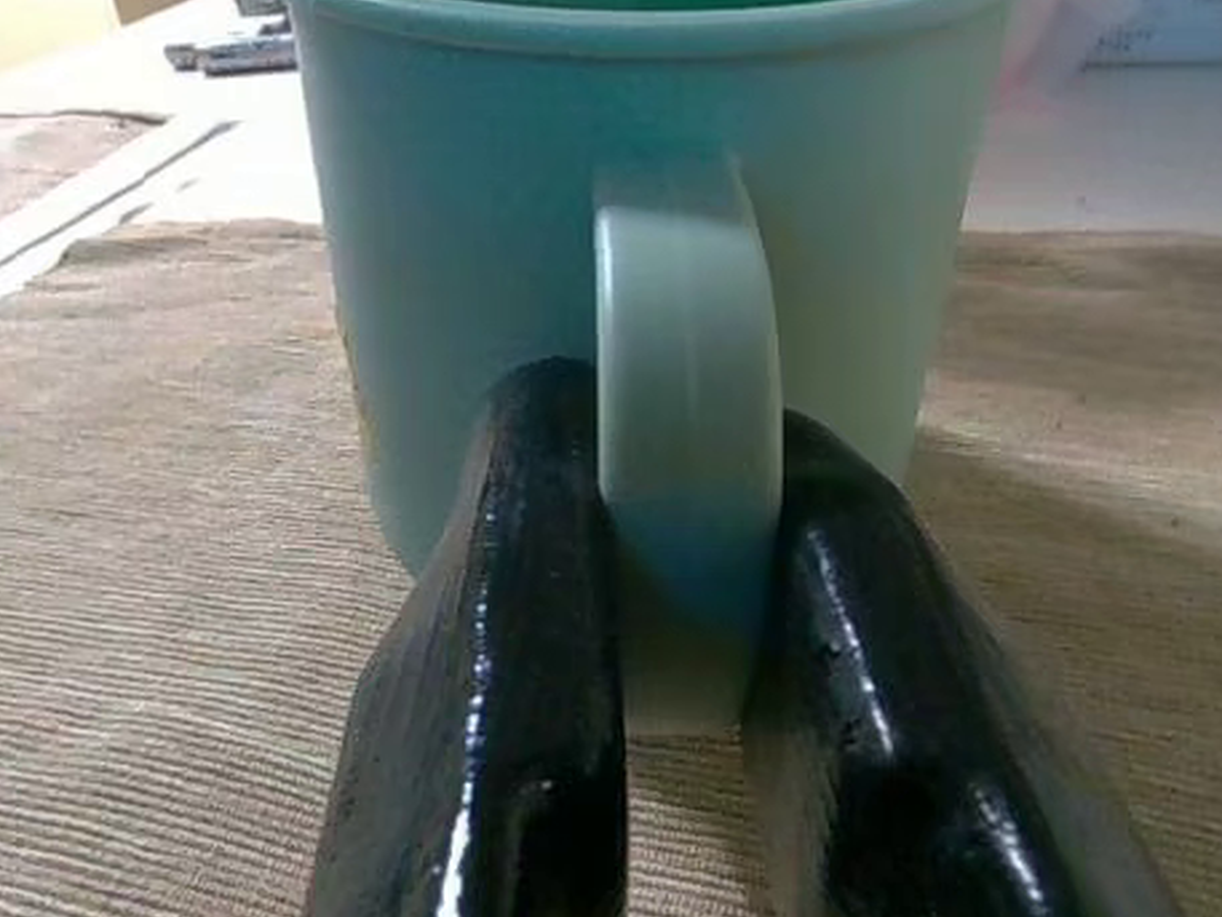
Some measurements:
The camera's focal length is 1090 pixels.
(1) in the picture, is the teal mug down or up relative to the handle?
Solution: up
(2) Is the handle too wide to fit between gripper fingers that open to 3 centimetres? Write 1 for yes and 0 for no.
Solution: 0
